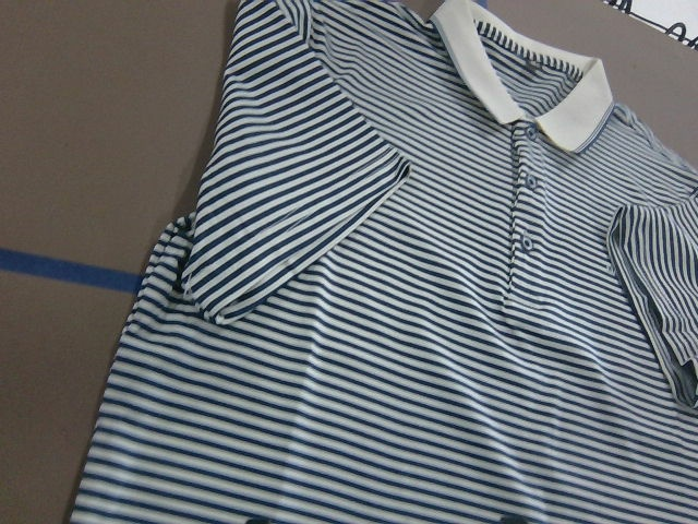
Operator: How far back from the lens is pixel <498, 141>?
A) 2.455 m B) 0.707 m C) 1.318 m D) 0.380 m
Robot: D) 0.380 m
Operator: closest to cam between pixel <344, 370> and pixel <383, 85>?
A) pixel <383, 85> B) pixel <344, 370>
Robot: B) pixel <344, 370>
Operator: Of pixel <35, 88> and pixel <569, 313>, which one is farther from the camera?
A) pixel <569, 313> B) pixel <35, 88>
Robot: A) pixel <569, 313>
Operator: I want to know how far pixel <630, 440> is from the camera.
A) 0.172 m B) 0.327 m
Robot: B) 0.327 m
